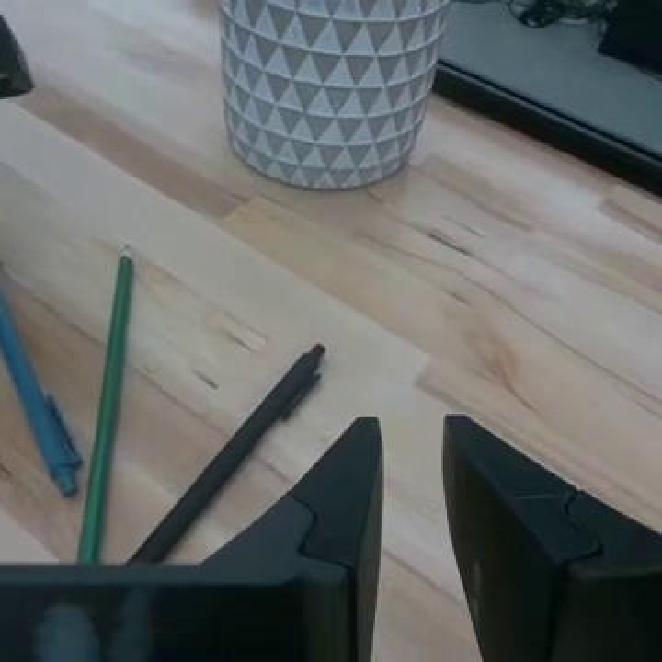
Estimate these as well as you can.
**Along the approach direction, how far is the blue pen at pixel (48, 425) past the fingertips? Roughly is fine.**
127 millimeters

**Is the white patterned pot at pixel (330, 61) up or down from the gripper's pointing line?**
Up

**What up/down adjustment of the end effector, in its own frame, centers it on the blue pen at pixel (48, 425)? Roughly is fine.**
70 millimeters down

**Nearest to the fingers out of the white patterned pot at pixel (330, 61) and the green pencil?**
The green pencil

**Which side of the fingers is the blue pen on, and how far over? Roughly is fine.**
141 millimeters to the left

